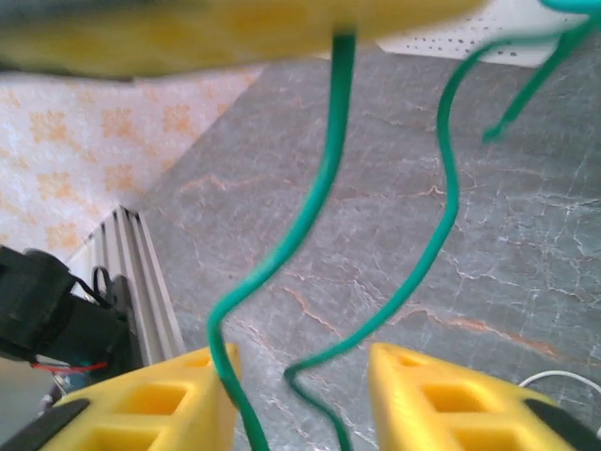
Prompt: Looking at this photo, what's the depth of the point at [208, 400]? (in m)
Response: Estimated at 0.067 m.

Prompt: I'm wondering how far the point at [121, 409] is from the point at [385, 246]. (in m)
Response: The distance is about 0.224 m.

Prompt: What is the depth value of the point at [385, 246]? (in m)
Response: Depth: 0.268 m.

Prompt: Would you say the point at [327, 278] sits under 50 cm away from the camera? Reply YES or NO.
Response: YES

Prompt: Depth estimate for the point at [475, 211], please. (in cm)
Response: Roughly 24.1 cm.

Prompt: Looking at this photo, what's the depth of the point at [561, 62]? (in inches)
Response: The camera is 10.6 in from the point at [561, 62].

